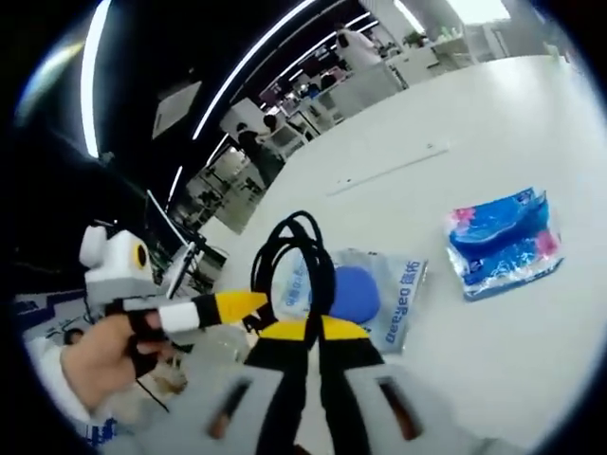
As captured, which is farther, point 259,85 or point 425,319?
point 259,85

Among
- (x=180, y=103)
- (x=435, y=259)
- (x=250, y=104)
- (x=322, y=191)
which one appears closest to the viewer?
(x=435, y=259)

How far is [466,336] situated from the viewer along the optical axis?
0.394ft

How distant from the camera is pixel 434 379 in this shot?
11.4 cm

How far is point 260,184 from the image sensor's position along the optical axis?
4.406 meters

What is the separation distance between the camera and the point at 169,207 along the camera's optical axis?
4672 millimetres

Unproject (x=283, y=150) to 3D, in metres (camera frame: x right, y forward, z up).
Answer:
(-0.426, 2.753, 1.185)

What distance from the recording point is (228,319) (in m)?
0.136

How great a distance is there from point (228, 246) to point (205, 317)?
2.092 metres

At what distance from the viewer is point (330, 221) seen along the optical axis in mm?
395

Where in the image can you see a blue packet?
(503,242)

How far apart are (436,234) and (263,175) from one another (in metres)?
3.838

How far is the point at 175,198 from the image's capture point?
4743mm

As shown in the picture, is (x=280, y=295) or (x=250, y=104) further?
(x=250, y=104)

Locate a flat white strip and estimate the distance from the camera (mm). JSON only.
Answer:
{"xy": [389, 172], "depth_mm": 360}

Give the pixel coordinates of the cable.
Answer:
[302, 237]

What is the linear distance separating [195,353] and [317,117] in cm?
412.3

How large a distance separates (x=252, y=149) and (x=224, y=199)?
2178mm

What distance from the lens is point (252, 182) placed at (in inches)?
177.79

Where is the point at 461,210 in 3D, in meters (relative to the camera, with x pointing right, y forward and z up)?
(0.182, 0.192, 0.024)
